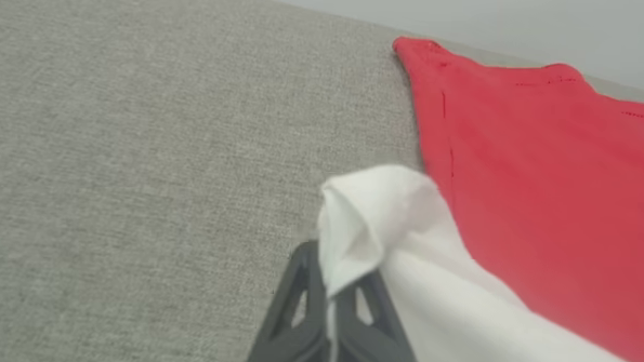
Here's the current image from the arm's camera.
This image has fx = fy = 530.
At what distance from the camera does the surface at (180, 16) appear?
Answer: 30.4 cm
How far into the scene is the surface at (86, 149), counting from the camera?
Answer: 19.9 cm
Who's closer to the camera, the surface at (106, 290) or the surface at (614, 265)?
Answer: the surface at (106, 290)
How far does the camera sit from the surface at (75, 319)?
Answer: 14.6 cm
